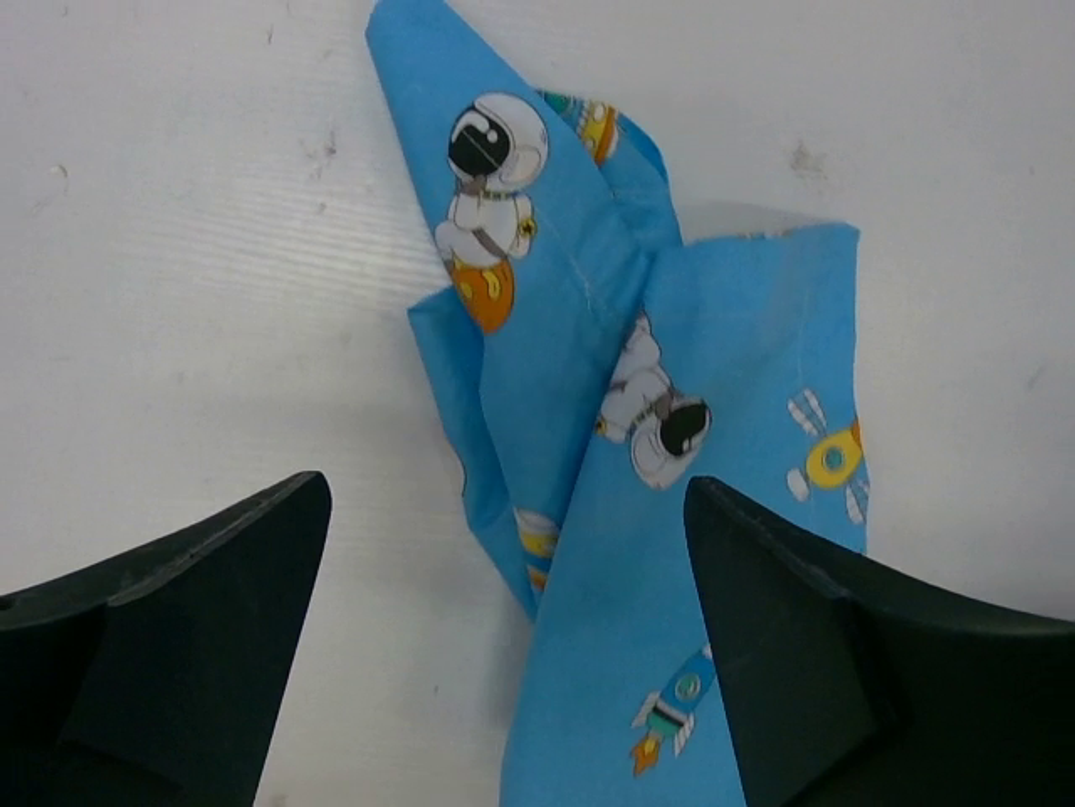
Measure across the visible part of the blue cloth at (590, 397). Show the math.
True size ≈ 18.1 cm
Edge pixels: (442, 420), (852, 357)
Size in pixels = √((852 − 442)² + (420 − 357)²) = 415 px
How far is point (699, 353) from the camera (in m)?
0.253
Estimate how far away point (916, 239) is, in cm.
28.3
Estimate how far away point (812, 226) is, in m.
0.275
